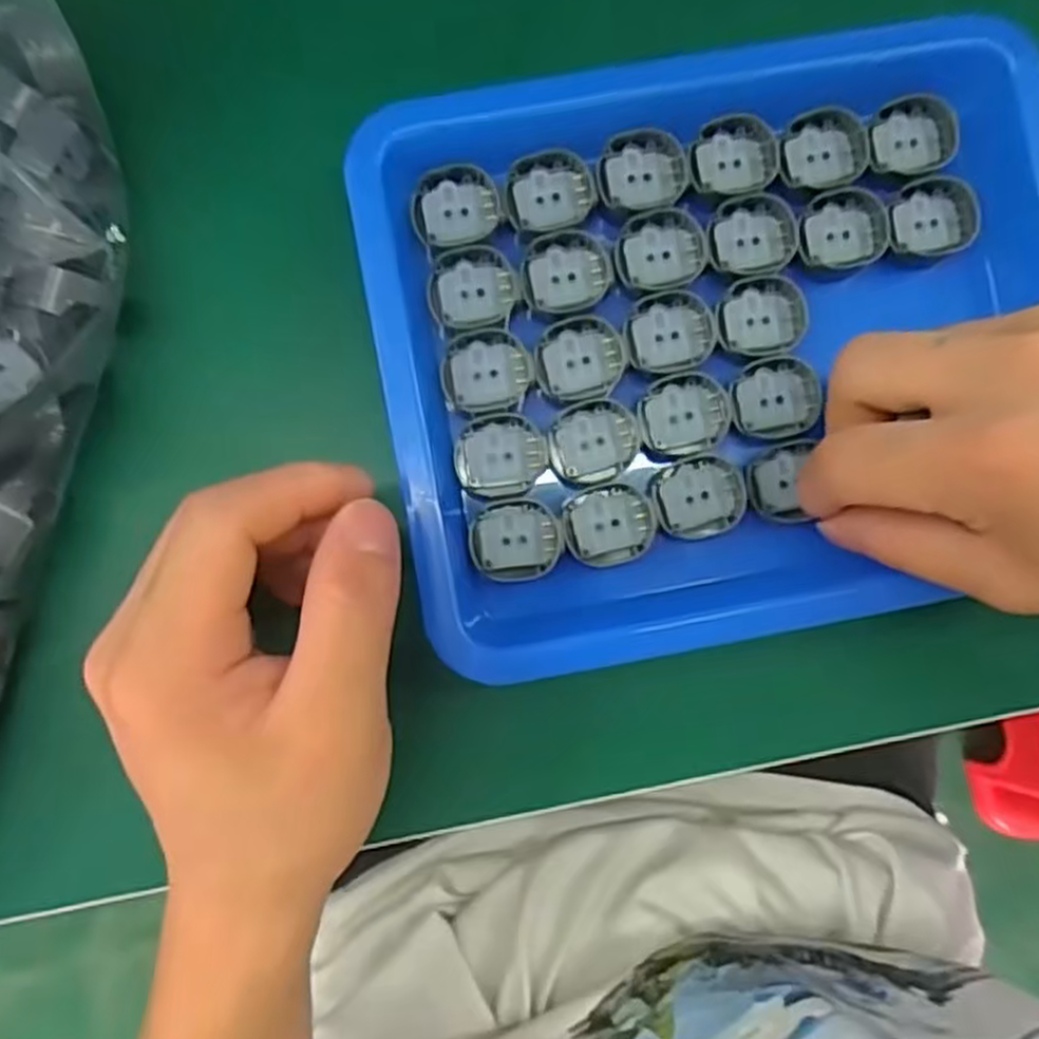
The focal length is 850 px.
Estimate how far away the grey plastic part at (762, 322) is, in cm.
27.0
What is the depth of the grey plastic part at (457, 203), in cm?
26.6
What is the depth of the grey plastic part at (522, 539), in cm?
26.2
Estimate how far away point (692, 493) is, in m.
0.264
